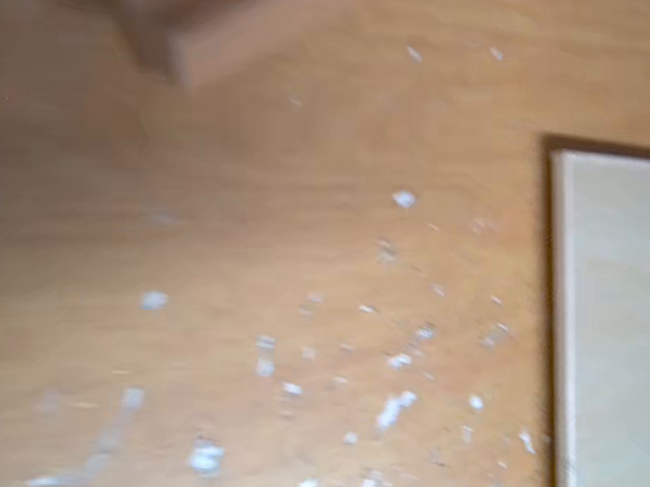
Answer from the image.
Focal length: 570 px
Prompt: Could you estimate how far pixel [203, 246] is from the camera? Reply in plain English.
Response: 198 mm or so.

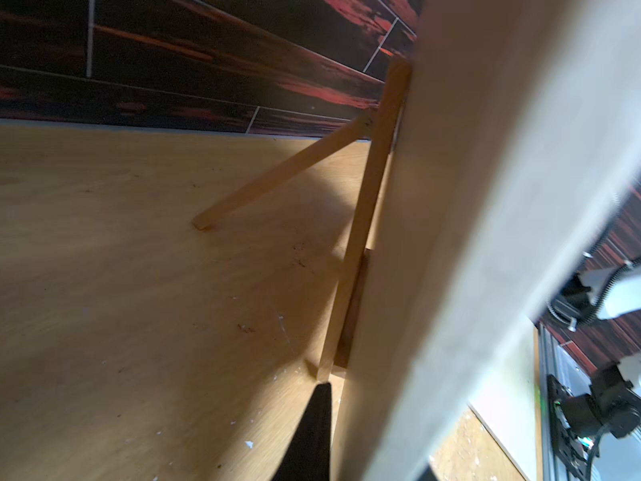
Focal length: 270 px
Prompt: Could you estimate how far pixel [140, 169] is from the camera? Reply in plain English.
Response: 343 mm or so.

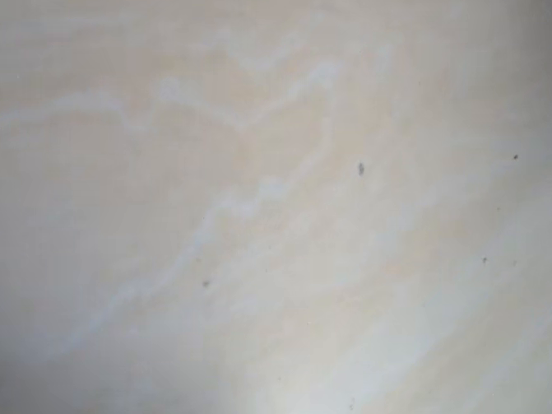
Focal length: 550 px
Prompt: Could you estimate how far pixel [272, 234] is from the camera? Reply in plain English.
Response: 105 mm or so.

